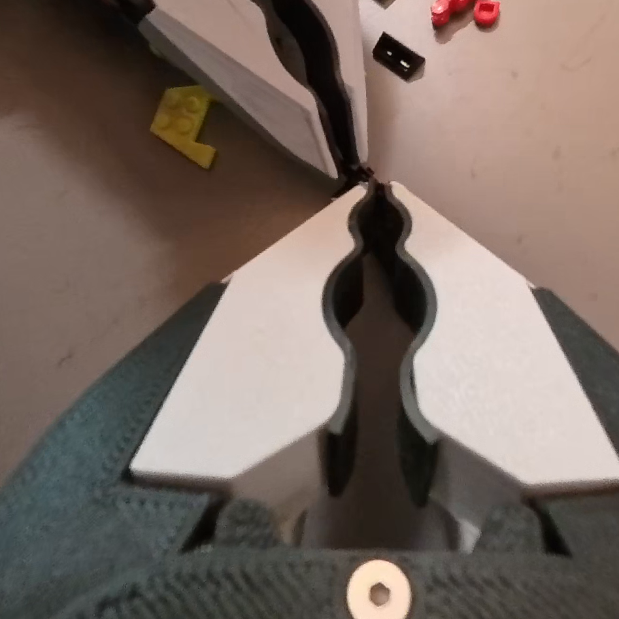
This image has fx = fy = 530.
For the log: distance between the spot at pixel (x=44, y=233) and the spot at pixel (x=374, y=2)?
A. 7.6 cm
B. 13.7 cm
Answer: B
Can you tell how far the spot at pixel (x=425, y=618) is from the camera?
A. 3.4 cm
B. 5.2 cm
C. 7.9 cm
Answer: B
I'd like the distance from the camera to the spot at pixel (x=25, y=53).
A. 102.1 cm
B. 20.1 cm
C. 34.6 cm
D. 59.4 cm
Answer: B
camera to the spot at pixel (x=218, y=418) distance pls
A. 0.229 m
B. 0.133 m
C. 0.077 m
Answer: C
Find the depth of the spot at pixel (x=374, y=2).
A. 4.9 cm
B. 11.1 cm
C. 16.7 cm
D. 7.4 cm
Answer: C
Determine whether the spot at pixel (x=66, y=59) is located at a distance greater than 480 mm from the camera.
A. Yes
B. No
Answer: B
